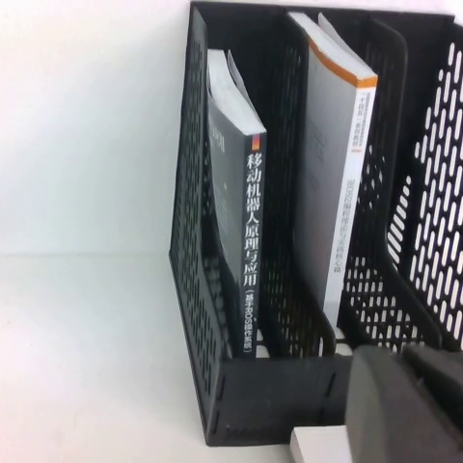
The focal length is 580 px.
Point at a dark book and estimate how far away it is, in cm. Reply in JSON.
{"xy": [236, 132], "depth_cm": 38.2}
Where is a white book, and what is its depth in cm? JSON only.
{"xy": [341, 84], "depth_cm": 40.9}
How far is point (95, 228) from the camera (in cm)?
64.6
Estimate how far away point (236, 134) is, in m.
0.383
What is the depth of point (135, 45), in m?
0.553
